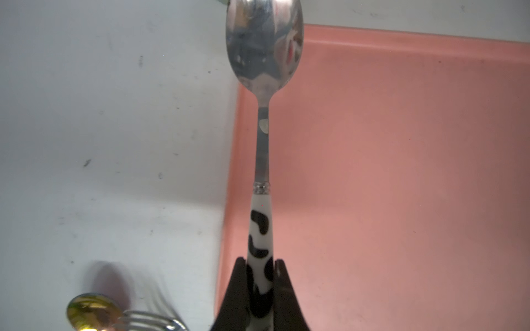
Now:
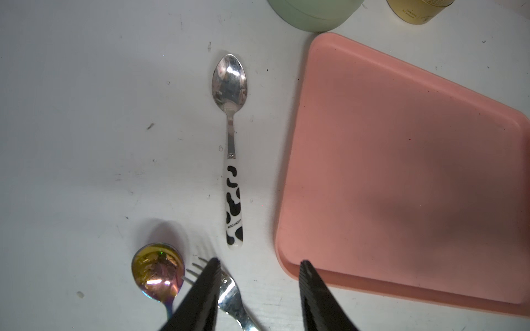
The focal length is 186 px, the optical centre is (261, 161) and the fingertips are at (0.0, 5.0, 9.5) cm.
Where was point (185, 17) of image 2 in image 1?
[113, 33]
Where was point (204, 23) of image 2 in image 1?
[134, 34]
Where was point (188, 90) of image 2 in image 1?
[123, 115]
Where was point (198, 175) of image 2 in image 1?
[139, 209]
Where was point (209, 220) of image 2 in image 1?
[154, 258]
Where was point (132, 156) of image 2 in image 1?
[71, 198]
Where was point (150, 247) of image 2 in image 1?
[80, 298]
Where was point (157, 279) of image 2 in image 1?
[93, 328]
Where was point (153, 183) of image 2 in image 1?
[93, 223]
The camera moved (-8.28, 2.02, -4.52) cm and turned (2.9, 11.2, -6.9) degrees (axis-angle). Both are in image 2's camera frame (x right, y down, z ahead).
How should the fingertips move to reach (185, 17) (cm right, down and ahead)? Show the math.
Match in image 1: (113, 33)
Lens distortion: small
Corrected for the turn = (113, 33) rotated by (-2.9, -11.2, 6.9) degrees = (70, 2)
Parallax in x = 70 − 185 = -115 px
Pixels from centre = 70 − 261 = -191 px
Depth = (focal length × move right − pixels from centre × move ahead) / parallax = (186 × (-8.28) − (-191) × (-4.52)) / (-115) = (-1540.08 − 863.32) / (-115) = -2403.4 / (-115) = 20.9 cm
Right of the camera ≈ -8.6 cm
Down from the camera ≈ -15.3 cm
Offset = (right, down, depth) − fingertips = (-8.6, -15.3, 20.9) − (0.0, 5.0, 9.5) = (-8.6, -20.3, 11.4) cm
If I closed now, would that point be between the fingertips? no
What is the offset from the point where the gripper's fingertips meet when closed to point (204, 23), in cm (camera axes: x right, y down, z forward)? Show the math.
Match in image 1: (134, 34)
Lens distortion: small
Corrected for the turn = (134, 34) rotated by (-2.9, -11.2, 6.9) degrees = (98, 10)
Parallax in x = 98 − 204 = -106 px
Pixels from centre = 98 − 261 = -163 px
Depth = (focal length × move right − pixels from centre × move ahead) / parallax = (186 × (-8.28) − (-163) × (-4.52)) / (-106) = (-1540.08 − 736.76) / (-106) = -2276.84 / (-106) = 21.5 cm
Right of the camera ≈ -6.6 cm
Down from the camera ≈ -15.1 cm
Offset = (right, down, depth) − fingertips = (-6.6, -15.1, 21.5) − (0.0, 5.0, 9.5) = (-6.6, -20.1, 12.0) cm
If I closed now, would that point be between the fingertips? no
